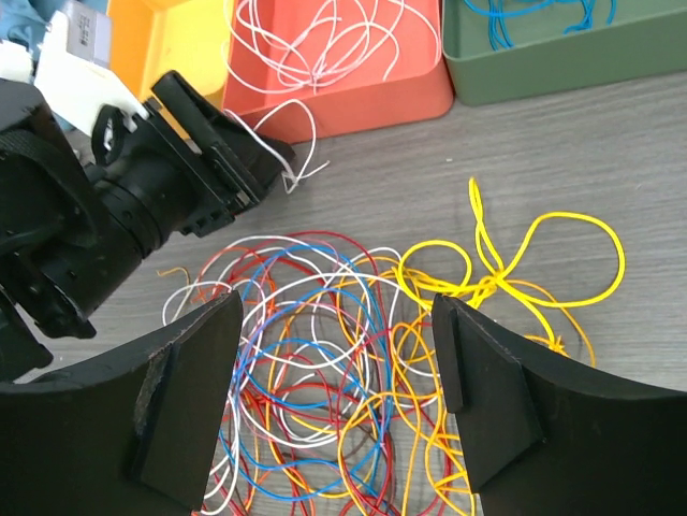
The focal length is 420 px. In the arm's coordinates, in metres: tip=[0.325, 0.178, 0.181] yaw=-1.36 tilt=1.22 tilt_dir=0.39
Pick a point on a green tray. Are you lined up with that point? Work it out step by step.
Green tray: at (645, 42)
Going straight down, the gripper lands at: (439, 348)
Offset right in the picture ≈ 0.142 m
Offset up in the picture ≈ 0.170 m
Picture right, in the arm's axes = (cos(yaw), sin(yaw)) = (cos(-1.36), sin(-1.36)) = (0.209, -0.978)
Picture up, in the arm's axes = (-sin(yaw), cos(yaw)) = (0.978, 0.209)
Move = offset right × picture right + offset up × picture up = 0.142 × (0.209, -0.978) + 0.170 × (0.978, 0.209) = (0.196, -0.103) m
Target = tip + move = (0.325, 0.178) + (0.196, -0.103) = (0.521, 0.075) m
Distance to move = √(0.196² + (-0.103)²) = 0.221 m
Lined up (within 0.02 m)? 0.221 ≥ 0.02, so no
